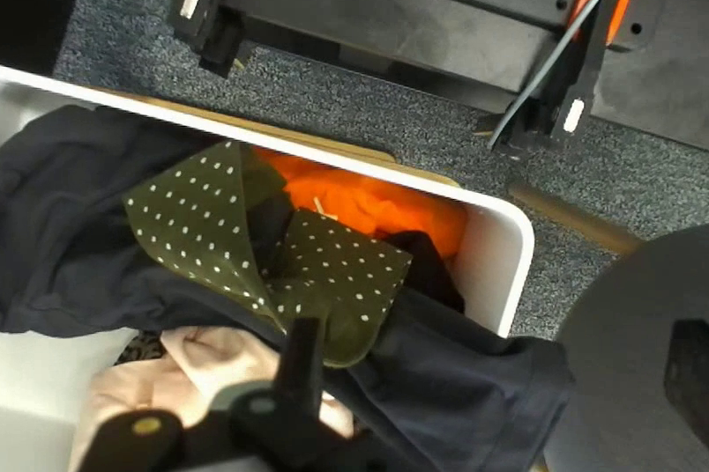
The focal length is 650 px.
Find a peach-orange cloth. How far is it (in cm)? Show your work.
Location: (383, 209)
Edges: (286, 180), (463, 234)
Size in pixels = √((463 − 286)² + (234 − 180)²) = 185 px
Real size ≈ 14.0 cm
Depth = focal length × real size ÷ size in pixels = 650 × 14.0 ÷ 185 = 49.2 cm
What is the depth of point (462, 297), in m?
0.47
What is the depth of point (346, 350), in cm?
38.5
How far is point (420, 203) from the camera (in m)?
0.48
